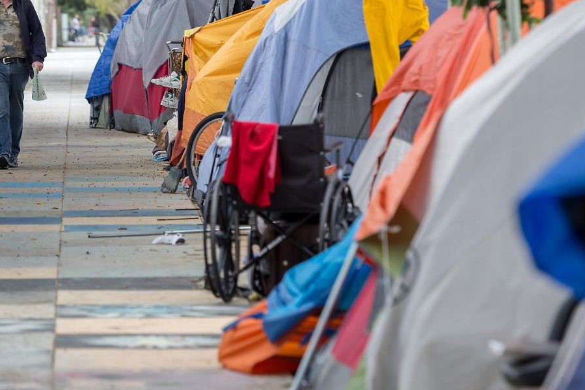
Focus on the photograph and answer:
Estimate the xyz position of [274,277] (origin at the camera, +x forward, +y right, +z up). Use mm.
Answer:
(13546, -103, -462)

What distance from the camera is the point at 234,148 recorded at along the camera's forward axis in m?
13.2

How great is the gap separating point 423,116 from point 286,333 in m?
2.49

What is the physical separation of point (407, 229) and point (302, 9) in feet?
31.2

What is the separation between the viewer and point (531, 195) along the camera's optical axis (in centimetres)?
522

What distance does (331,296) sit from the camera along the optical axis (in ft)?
33.0

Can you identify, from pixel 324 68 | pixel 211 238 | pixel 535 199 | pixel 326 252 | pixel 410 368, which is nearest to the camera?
pixel 535 199

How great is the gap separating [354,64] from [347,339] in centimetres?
829

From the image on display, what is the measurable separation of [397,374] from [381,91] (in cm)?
673

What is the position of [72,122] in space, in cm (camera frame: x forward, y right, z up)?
(4026, -368, 122)

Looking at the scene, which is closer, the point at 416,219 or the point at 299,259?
the point at 416,219

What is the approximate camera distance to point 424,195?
930 cm

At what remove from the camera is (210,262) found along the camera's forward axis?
650 inches

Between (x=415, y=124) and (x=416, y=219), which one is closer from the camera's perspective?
(x=416, y=219)

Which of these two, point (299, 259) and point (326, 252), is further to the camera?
point (299, 259)

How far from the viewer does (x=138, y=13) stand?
35.9 meters

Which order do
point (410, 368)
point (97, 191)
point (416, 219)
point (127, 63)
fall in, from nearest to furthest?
1. point (410, 368)
2. point (416, 219)
3. point (97, 191)
4. point (127, 63)

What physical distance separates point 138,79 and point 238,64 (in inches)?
505

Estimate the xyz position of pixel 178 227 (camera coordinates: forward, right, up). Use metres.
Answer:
(19.06, -0.90, -0.26)

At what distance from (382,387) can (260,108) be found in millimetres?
10915

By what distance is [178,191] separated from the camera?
2328 centimetres

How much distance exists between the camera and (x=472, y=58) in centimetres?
1222

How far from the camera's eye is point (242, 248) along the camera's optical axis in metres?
16.5
